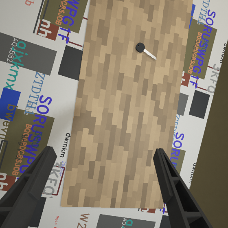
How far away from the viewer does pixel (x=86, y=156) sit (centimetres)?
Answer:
25.8 centimetres
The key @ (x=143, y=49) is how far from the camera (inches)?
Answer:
10.6 inches
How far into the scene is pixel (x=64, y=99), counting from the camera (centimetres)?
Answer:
25.1 centimetres
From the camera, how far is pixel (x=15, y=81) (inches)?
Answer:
9.3 inches
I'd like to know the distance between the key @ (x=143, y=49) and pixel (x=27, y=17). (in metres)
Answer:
0.231 metres
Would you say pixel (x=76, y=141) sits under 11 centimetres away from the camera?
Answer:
no
